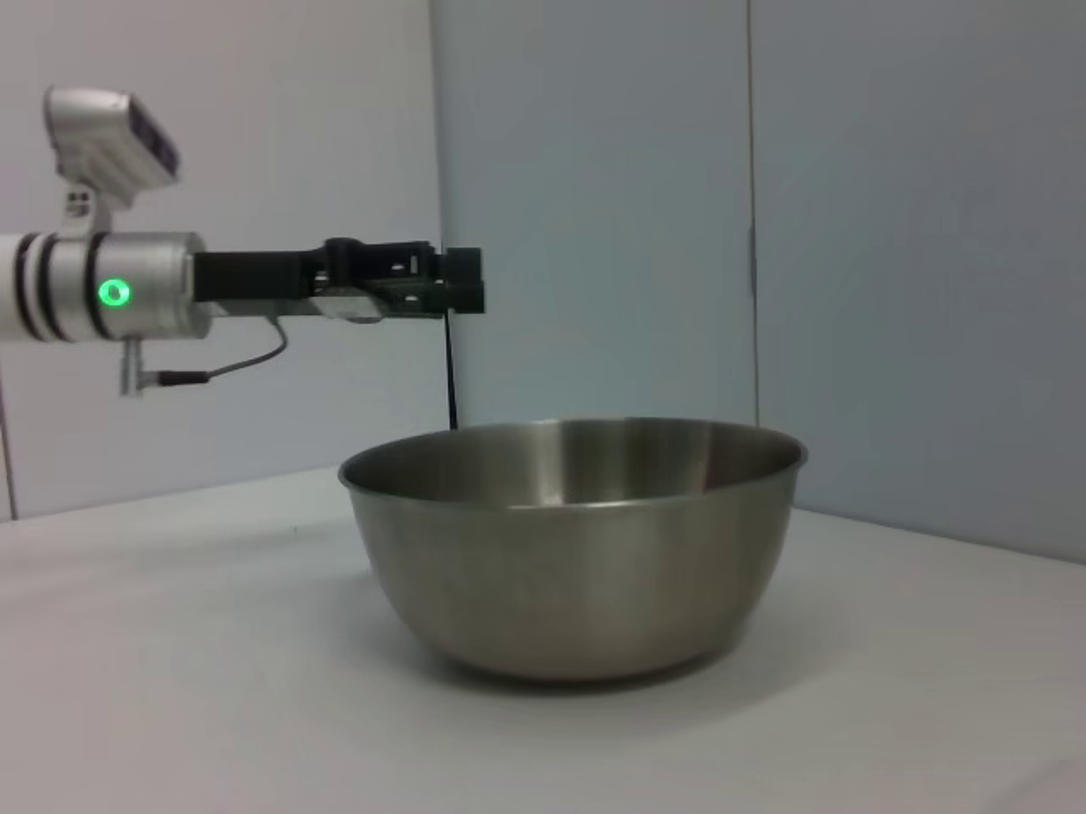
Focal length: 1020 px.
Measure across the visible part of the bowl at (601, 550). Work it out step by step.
Physical size ~ 17.8 cm
Edge pixels: (370, 557), (782, 544)
Apparent size = sqrt((782 - 370)**2 + (557 - 544)**2) = 412 px
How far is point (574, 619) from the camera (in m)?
0.41
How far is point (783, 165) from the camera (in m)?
0.69
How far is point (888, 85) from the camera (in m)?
0.62
